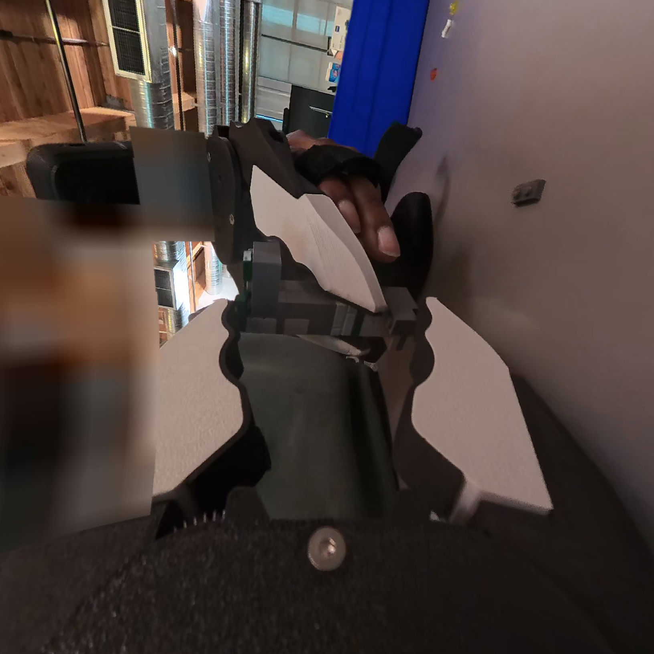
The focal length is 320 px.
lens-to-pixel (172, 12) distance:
405.2 cm
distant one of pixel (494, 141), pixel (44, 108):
pixel (44, 108)
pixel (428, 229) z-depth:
26.0 cm
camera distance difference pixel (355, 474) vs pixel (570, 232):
10.4 cm
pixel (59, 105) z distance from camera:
307.4 cm
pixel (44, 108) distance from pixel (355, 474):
430.2 cm
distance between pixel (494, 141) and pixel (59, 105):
442.2 cm
